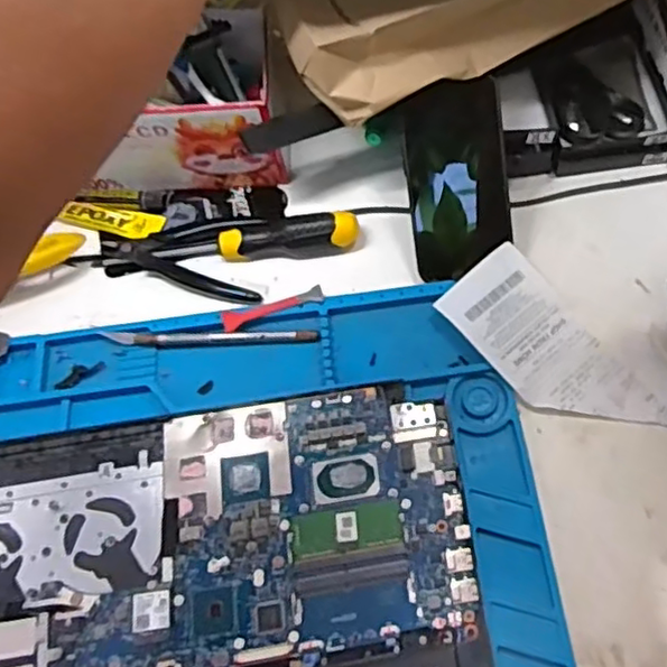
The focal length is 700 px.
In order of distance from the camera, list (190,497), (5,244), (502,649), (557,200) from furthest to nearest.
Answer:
(557,200) > (190,497) > (502,649) > (5,244)

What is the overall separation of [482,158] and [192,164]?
0.226 meters

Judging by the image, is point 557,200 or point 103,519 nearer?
point 103,519

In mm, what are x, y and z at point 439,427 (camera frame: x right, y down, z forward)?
(74, 63, 465)

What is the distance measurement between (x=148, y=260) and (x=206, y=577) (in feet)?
0.817

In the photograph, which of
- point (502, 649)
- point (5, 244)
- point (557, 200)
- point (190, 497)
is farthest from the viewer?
point (557, 200)

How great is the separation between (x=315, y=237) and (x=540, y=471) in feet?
0.789

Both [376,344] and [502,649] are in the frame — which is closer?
[502,649]

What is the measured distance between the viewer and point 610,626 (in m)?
0.412

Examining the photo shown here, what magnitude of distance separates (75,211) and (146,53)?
37.6cm

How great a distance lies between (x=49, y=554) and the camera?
18.72 inches

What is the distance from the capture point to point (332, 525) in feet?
1.468

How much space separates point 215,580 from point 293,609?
5.1cm

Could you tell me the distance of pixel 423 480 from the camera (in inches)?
17.72

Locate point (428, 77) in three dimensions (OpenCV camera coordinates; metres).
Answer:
(0.068, -0.176, 0.477)

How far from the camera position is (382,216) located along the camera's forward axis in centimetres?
55.4

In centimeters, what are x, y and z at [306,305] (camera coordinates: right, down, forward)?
(-1.6, -2.1, 52.8)

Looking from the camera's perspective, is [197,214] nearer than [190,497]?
No

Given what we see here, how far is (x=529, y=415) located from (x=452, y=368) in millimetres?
65

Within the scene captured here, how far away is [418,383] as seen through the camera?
19.36 inches

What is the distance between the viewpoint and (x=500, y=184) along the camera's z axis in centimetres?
51.1

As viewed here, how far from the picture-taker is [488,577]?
42.9 cm

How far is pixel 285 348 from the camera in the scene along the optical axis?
1.713 ft
